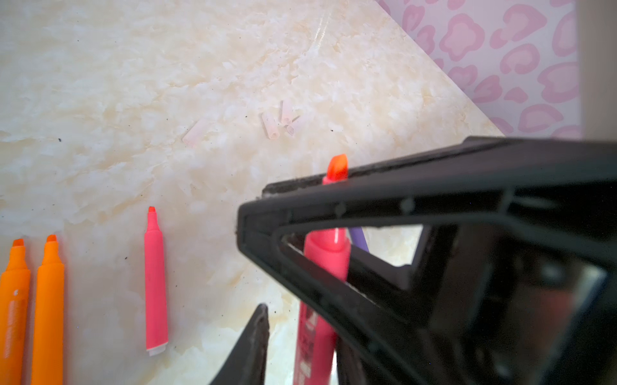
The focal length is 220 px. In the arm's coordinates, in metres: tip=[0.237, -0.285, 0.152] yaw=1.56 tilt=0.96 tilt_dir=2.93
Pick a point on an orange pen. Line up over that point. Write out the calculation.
Orange pen: at (50, 279)
Where the gripper would land: (298, 317)
Error right in the picture ≈ -0.172 m
Error up in the picture ≈ 0.024 m
Picture right, in the arm's axes = (cos(yaw), sin(yaw)) = (cos(1.56), sin(1.56)) = (0.011, 1.000)
Picture up, in the arm's axes = (-sin(yaw), cos(yaw)) = (-1.000, 0.011)
Move = error right × picture right + error up × picture up = -0.172 × (0.011, 1.000) + 0.024 × (-1.000, 0.011) = (-0.026, -0.172) m
Goal = tip + move = (0.237, -0.285) + (-0.026, -0.172) = (0.211, -0.457) m
Distance to move = √((-0.026)² + (-0.172)²) = 0.174 m
Lined up to begin with (within 0.02 m)? 0.174 ≥ 0.02, so no
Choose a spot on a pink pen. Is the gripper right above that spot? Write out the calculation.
Pink pen: at (157, 340)
Where the gripper would land: (298, 317)
Error right in the picture ≈ -0.084 m
Error up in the picture ≈ -0.018 m
Picture right, in the arm's axes = (cos(yaw), sin(yaw)) = (cos(1.56), sin(1.56)) = (0.011, 1.000)
Picture up, in the arm's axes = (-sin(yaw), cos(yaw)) = (-1.000, 0.011)
Move = error right × picture right + error up × picture up = -0.084 × (0.011, 1.000) + (-0.018) × (-1.000, 0.011) = (0.017, -0.084) m
Goal = tip + move = (0.237, -0.285) + (0.017, -0.084) = (0.254, -0.369) m
Distance to move = √(0.017² + (-0.084)²) = 0.086 m
Lined up (within 0.02 m)? 0.086 ≥ 0.02, so no
